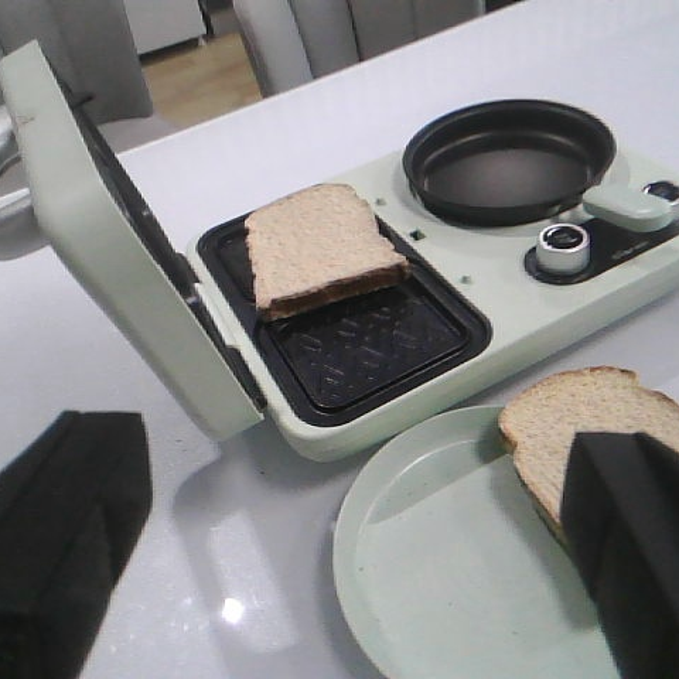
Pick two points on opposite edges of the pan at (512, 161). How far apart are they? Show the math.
True size ≈ 15.9 cm
Edges: (405, 170), (614, 154)
Size in the image = √((614 − 405)² + (170 − 154)²) = 210 px
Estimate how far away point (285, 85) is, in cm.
127.7
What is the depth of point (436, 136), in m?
0.600
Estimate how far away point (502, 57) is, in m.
0.869
